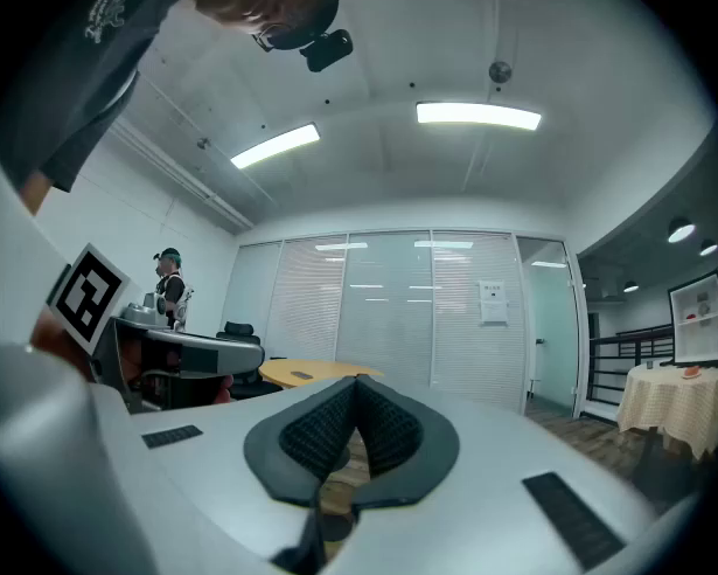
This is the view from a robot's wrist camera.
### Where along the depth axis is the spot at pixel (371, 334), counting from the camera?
189.7 cm

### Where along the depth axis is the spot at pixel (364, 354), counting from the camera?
184.9 cm

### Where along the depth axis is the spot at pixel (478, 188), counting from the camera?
210.3 cm

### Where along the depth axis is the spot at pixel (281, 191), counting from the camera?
294.7 cm

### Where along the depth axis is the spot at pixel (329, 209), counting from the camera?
259.7 cm

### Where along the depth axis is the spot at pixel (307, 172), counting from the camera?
258.1 cm

